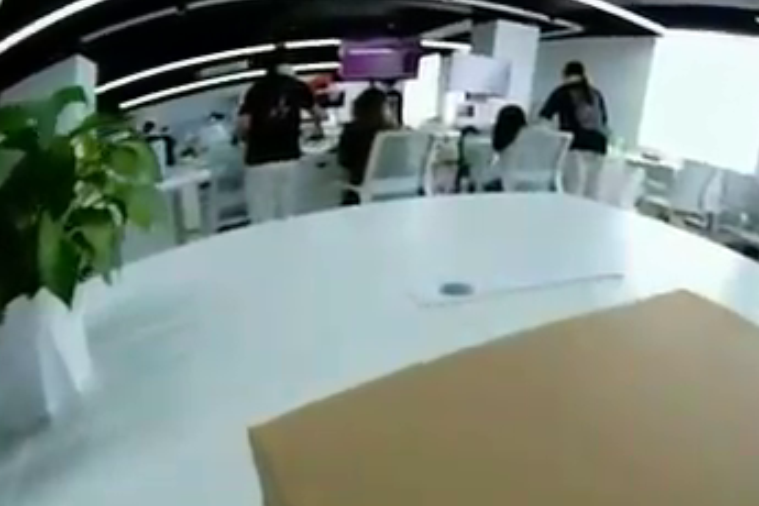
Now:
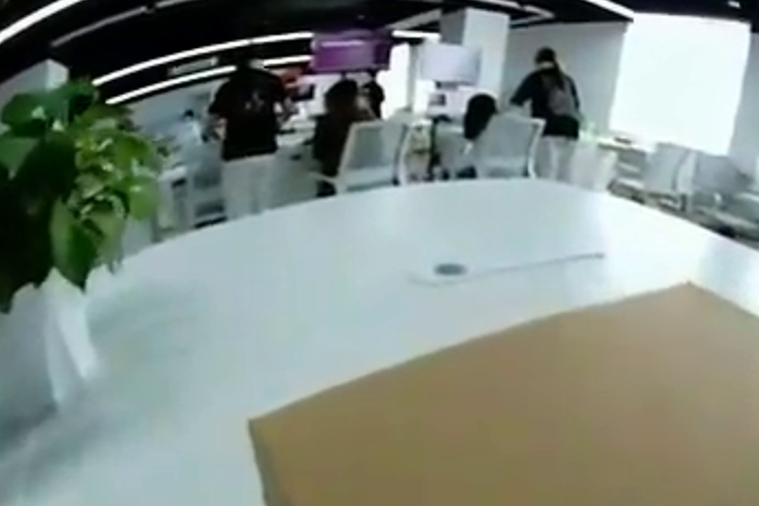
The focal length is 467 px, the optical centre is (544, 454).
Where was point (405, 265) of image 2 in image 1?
[427, 277]
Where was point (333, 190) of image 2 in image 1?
[357, 198]
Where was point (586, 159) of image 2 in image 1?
[613, 175]
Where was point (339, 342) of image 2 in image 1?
[345, 360]
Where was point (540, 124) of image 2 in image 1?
[568, 137]
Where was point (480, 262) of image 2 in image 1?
[500, 280]
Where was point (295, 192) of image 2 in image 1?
[320, 199]
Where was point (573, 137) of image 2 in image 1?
[600, 152]
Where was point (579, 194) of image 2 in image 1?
[605, 211]
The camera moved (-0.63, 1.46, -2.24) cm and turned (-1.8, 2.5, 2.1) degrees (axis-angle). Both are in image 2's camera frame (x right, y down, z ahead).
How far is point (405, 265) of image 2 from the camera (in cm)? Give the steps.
Same point in image 1: (427, 277)
Lens distortion: too large to triangulate
Depth by eye ≈ 51.6 cm
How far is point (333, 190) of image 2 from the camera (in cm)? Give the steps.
Same point in image 1: (357, 198)
Lens distortion: too large to triangulate
Depth by eye ≈ 214.3 cm
